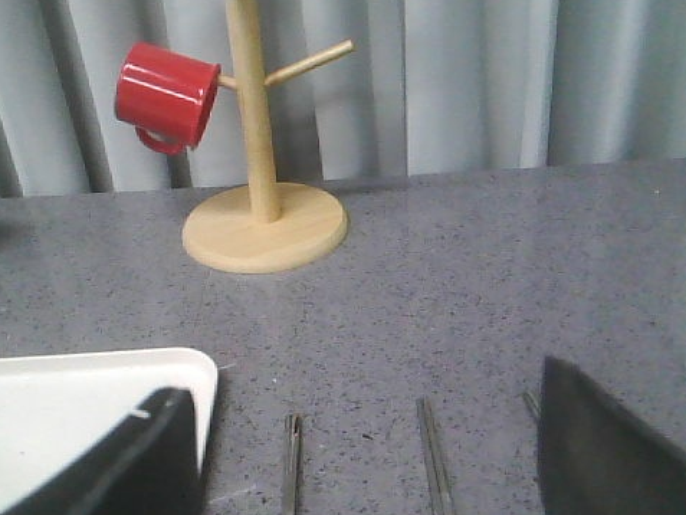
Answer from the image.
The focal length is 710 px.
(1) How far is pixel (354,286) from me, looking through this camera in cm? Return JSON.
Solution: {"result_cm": 56.5}
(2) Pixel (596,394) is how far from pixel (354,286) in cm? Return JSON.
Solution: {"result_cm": 46.3}
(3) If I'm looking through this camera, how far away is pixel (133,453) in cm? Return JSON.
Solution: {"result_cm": 9.1}
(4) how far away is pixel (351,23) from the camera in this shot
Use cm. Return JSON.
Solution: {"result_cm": 65.1}
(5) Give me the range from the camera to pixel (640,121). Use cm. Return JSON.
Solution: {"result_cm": 72.6}
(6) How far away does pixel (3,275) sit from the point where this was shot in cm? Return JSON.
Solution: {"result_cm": 60.7}
